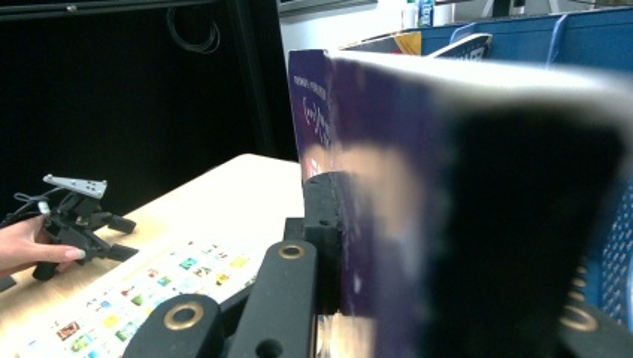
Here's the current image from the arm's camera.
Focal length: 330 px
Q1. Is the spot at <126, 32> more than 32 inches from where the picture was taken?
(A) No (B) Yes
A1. (B) Yes

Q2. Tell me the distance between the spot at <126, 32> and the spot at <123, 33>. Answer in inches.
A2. 0.5 inches

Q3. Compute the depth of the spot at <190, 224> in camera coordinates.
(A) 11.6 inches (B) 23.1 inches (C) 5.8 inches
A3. (B) 23.1 inches

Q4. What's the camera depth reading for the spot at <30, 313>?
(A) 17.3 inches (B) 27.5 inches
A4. (A) 17.3 inches

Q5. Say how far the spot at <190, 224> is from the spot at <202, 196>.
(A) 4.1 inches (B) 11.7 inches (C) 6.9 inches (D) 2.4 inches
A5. (A) 4.1 inches

